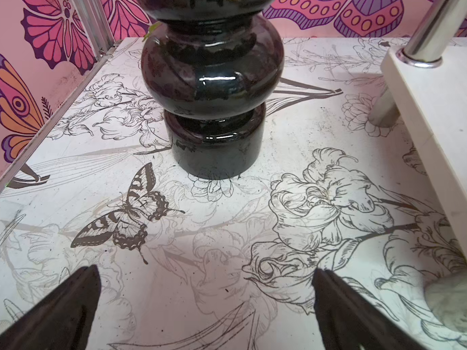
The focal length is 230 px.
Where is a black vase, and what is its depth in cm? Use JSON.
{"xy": [213, 53], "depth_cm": 13.2}
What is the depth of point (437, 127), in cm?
14.1
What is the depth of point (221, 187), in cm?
20.4
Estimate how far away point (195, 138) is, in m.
0.175
